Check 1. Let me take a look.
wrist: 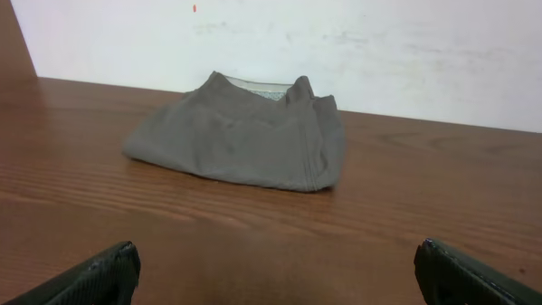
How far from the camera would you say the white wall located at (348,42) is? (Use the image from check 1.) 52.9 centimetres
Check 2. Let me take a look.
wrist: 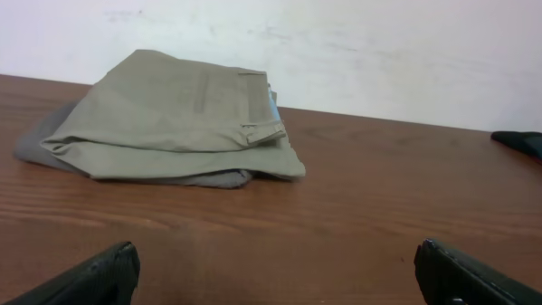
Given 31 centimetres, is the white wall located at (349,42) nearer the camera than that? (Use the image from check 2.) no
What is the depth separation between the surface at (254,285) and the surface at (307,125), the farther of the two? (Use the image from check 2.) 30.0 centimetres
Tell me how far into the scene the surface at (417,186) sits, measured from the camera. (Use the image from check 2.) 45.5 centimetres
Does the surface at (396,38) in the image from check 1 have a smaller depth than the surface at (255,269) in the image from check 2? no
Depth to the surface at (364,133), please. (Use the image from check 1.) 52.7 centimetres
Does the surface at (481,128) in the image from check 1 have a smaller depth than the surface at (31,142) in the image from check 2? no
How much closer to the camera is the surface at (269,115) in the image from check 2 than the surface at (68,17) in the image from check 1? 11.2 centimetres
